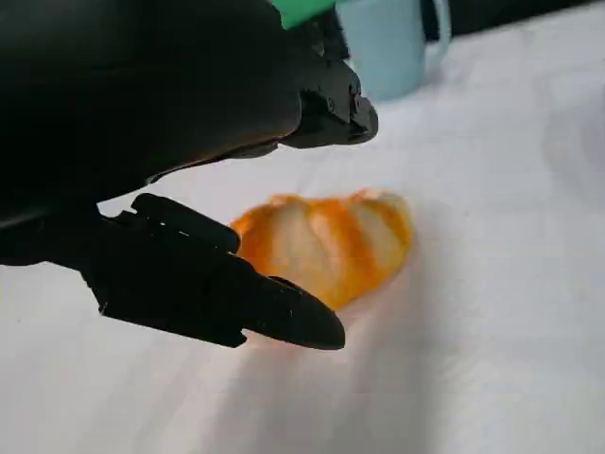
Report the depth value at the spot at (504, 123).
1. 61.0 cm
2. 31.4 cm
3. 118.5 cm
2. 31.4 cm
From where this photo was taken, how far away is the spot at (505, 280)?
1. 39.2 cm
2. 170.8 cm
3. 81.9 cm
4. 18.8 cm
4. 18.8 cm
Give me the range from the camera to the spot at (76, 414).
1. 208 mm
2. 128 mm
1. 208 mm
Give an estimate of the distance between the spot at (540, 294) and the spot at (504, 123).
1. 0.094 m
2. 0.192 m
2. 0.192 m
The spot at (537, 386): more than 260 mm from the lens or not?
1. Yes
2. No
2. No
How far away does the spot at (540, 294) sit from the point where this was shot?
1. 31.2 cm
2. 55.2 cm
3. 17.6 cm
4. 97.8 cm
3. 17.6 cm
